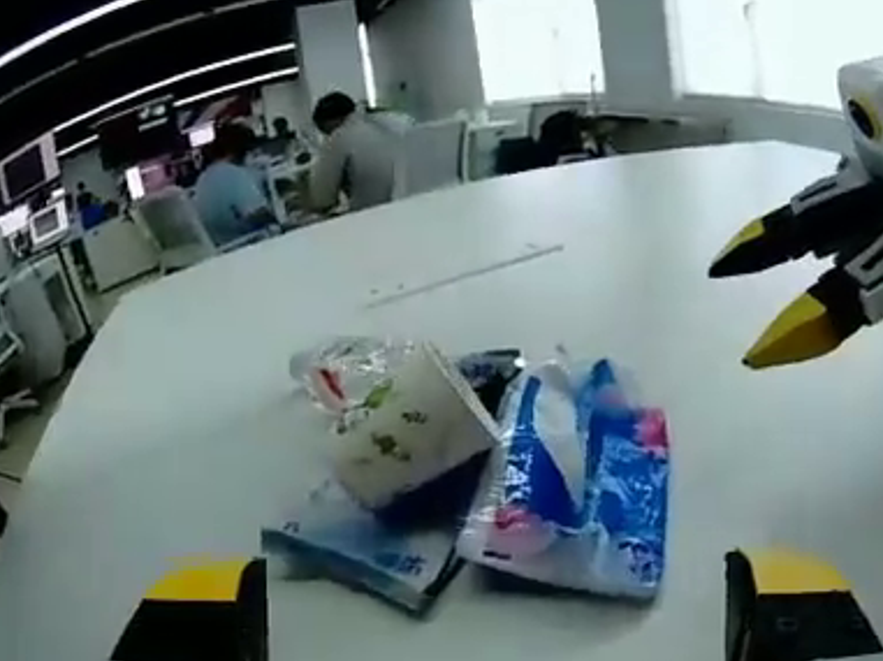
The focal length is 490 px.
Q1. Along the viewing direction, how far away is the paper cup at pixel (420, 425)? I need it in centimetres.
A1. 23.7 cm

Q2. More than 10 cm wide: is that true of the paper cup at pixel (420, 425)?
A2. no

